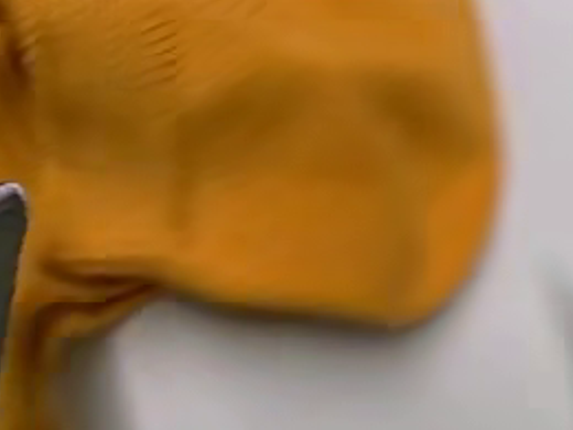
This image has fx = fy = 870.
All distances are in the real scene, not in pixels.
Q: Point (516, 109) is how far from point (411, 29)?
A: 0.025m
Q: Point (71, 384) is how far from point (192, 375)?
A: 0.017m
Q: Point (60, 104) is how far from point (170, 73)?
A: 0.016m
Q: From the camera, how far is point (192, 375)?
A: 0.122m
